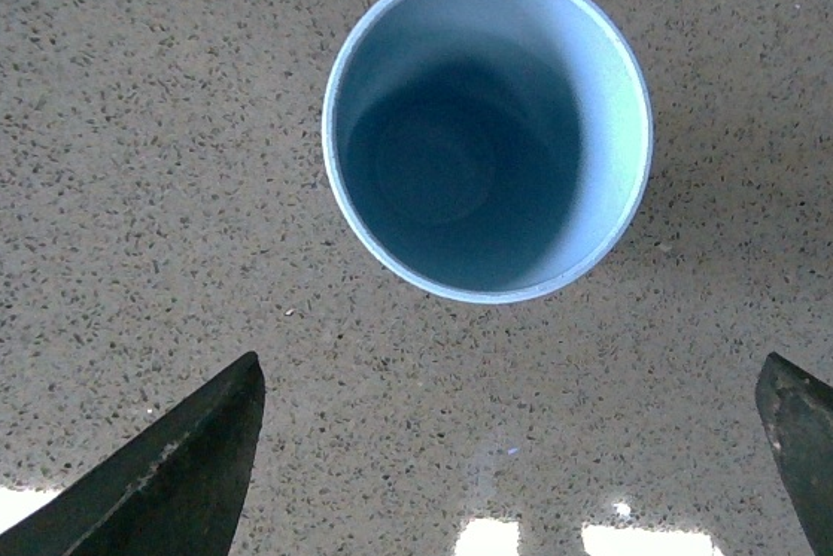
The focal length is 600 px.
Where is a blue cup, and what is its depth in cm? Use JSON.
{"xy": [489, 136], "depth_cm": 24.4}
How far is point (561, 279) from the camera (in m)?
0.142
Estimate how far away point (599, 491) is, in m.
0.260
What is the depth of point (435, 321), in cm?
24.5
